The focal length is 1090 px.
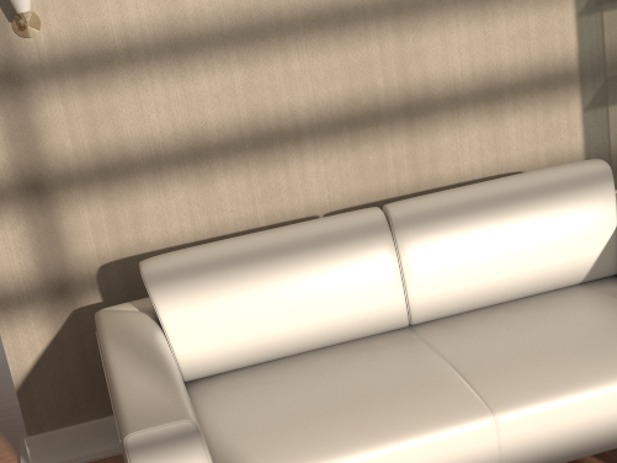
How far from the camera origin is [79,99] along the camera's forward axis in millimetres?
3303

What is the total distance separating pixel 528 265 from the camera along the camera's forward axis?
10.7 feet

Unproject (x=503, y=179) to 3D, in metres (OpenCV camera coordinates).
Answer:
(0.59, -0.16, 3.31)

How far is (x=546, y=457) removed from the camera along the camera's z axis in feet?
8.94

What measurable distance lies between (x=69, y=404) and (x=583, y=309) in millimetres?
1656

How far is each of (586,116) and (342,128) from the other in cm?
87

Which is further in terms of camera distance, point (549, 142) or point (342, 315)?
point (549, 142)

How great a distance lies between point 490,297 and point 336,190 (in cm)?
65

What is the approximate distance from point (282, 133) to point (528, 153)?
87 cm

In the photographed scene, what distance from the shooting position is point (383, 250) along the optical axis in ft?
10.4

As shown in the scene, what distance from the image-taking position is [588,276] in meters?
3.32

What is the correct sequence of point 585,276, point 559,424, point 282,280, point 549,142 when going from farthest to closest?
point 549,142 > point 585,276 > point 282,280 > point 559,424

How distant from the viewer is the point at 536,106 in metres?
3.69

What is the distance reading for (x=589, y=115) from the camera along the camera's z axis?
3.75 m

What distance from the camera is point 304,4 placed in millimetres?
3404

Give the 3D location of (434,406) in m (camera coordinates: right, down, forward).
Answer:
(0.32, 0.44, 2.72)

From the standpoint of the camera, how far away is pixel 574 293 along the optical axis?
326 cm

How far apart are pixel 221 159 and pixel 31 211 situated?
602 millimetres

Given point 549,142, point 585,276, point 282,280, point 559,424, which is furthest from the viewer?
point 549,142

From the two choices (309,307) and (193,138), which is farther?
(193,138)

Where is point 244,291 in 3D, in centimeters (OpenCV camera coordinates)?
(-18, 17, 309)

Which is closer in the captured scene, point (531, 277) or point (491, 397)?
point (491, 397)

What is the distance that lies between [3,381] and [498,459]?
91.9 inches
